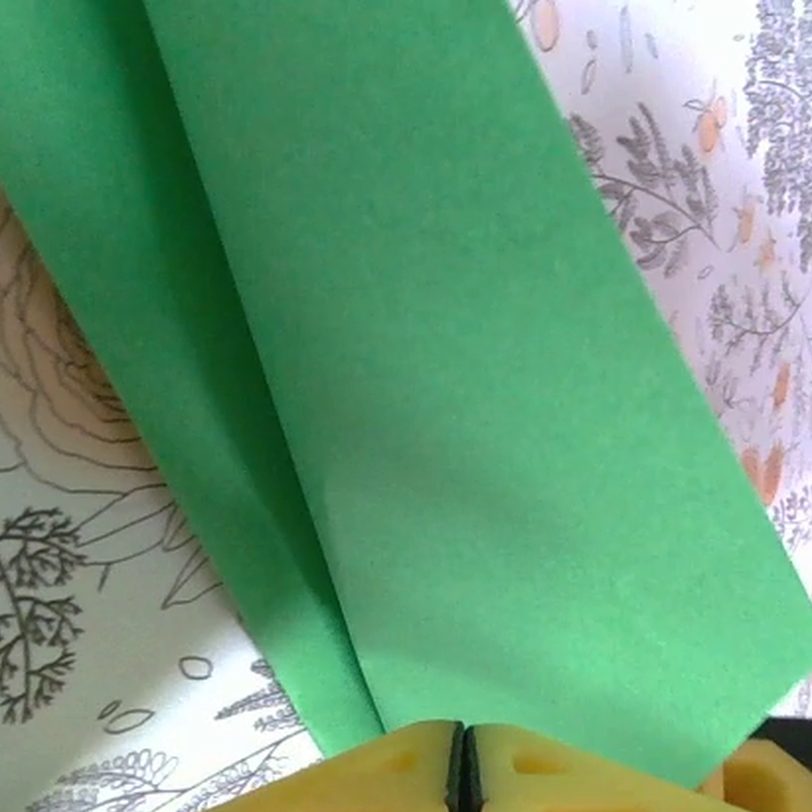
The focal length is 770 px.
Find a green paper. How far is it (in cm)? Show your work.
Location: (556, 562)
Endpoints: (163, 467), (609, 224)
Span in the image = sqrt((609 - 163)^2 + (467 - 224)^2) = 508 px
Real span ≈ 5.7 cm
Depth = focal length * real span / span in the image = 770 * 5.7 / 508 = 8.6 cm
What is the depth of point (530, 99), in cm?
7.3
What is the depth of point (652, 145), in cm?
18.4
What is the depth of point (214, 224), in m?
0.085
